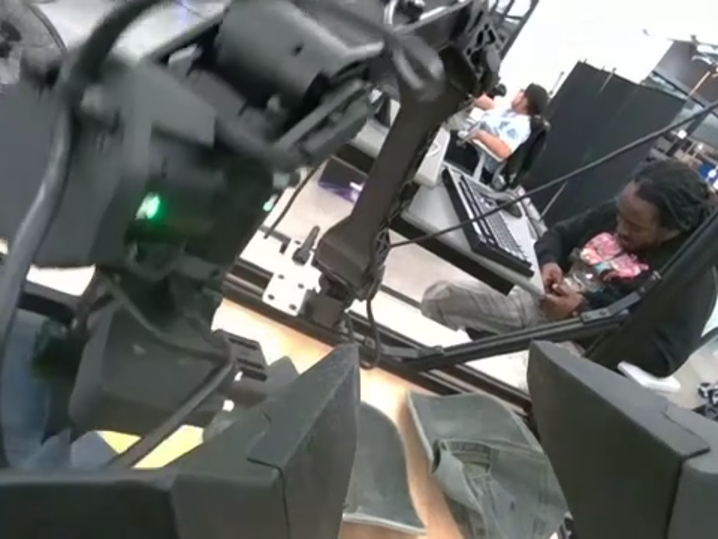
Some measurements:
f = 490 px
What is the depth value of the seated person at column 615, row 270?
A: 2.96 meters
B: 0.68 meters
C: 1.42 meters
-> C
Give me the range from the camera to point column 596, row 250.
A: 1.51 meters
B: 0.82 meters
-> A
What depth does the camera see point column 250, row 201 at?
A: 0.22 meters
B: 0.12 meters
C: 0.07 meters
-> A
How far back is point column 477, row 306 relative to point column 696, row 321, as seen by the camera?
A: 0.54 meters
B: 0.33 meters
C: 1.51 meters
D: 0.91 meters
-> B
